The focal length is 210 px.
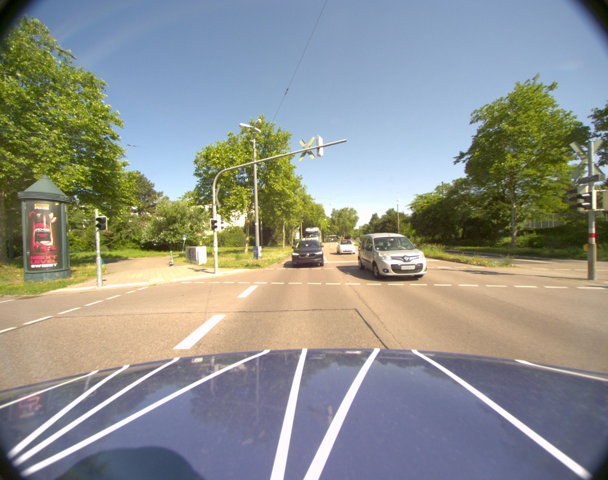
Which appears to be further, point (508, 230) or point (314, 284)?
point (508, 230)

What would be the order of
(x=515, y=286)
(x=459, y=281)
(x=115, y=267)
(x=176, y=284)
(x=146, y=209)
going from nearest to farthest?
1. (x=515, y=286)
2. (x=459, y=281)
3. (x=176, y=284)
4. (x=115, y=267)
5. (x=146, y=209)

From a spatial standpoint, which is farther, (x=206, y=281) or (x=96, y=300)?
(x=206, y=281)

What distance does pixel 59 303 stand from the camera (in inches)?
279

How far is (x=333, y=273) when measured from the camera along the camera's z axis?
36.1ft

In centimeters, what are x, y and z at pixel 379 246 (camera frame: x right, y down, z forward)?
(394, 24, 1124)

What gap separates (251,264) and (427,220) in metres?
28.5

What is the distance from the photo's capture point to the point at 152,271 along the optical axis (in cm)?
1434

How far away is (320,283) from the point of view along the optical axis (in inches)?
329

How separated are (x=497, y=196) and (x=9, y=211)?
1760 inches

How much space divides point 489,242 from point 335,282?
88.7ft

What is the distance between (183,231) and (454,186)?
3826cm

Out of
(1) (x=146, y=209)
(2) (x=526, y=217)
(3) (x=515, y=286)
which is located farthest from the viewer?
(1) (x=146, y=209)

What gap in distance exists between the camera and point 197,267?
16051 millimetres

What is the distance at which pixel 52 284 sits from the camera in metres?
10.0

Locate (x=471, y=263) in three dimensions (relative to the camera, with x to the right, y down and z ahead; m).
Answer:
(8.64, 1.09, 11.13)

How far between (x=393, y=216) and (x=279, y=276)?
6279 centimetres

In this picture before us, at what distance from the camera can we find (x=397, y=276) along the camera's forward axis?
29.4ft

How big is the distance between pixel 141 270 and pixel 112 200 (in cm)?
915

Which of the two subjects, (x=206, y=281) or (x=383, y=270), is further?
(x=206, y=281)

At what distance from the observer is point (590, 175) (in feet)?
21.8

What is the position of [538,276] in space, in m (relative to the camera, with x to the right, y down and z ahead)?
(8.88, 1.29, 8.14)

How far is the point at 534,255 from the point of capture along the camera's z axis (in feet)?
52.5
